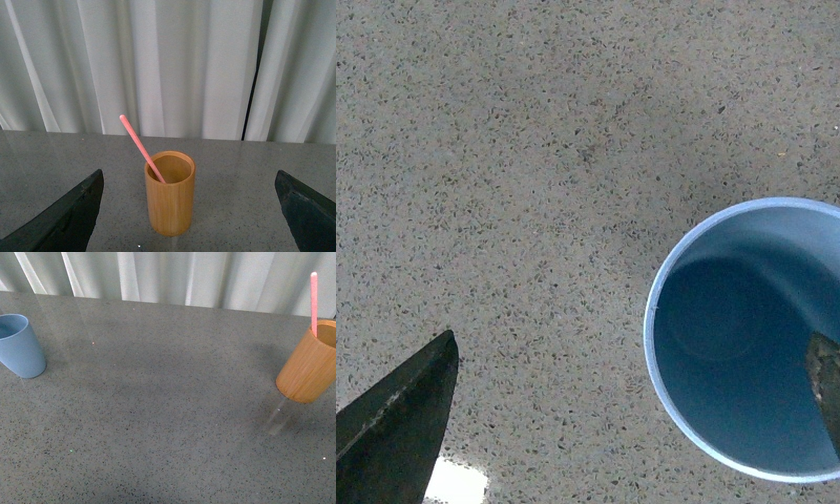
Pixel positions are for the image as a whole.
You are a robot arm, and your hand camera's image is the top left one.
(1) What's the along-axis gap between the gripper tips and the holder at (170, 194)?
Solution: 13.9 cm.
